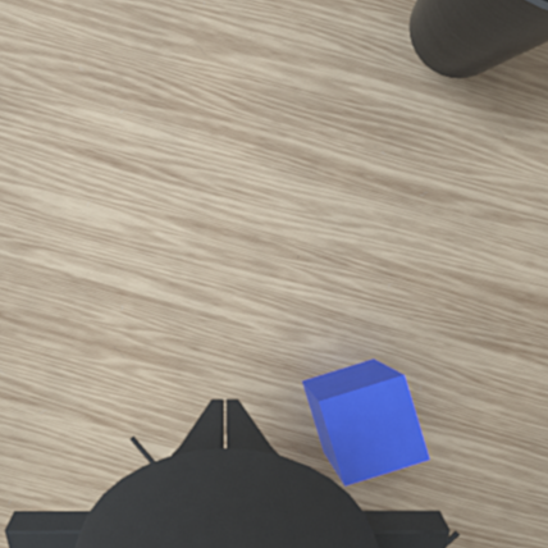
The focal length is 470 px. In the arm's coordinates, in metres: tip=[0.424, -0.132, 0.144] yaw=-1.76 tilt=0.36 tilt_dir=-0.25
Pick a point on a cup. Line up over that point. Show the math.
Cup: pixel (487, 4)
Going straight down, the gripper lands at: (219, 340)
Error right in the picture ~ 0.120 m
Error up in the picture ~ 0.161 m
Picture right, in the arm's axes = (cos(yaw), sin(yaw)) = (cos(-1.76), sin(-1.76)) = (-0.188, -0.982)
Picture up, in the arm's axes = (-sin(yaw), cos(yaw)) = (0.982, -0.188)
Move = error right * picture right + error up * picture up = 0.120 * (-0.188, -0.982) + 0.161 * (0.982, -0.188) = (0.136, -0.148) m
Goal = tip + move = (0.424, -0.132) + (0.136, -0.148) = (0.560, -0.280) m
Distance to move = sqrt(0.136**2 + (-0.148)**2) = 0.201 m
Lined up already (within 0.02 m)? 0.201 >= 0.02, so no
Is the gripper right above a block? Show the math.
Block: pixel (365, 420)
Going straight down, the gripper lands at: (219, 340)
Error right in the picture ~ 0.076 m
Error up in the picture ~ -0.035 m
Picture right, in the arm's axes = (cos(yaw), sin(yaw)) = (cos(-1.76), sin(-1.76)) = (-0.188, -0.982)
Picture up, in the arm's axes = (-sin(yaw), cos(yaw)) = (0.982, -0.188)
Move = error right * picture right + error up * picture up = 0.076 * (-0.188, -0.982) + (-0.035) * (0.982, -0.188) = (-0.049, -0.068) m
Goal = tip + move = (0.424, -0.132) + (-0.049, -0.068) = (0.375, -0.200) m
Distance to move = sqrt((-0.049)**2 + (-0.068)**2) = 0.084 m
Lined up (within 0.02 m)? 0.084 >= 0.02, so no
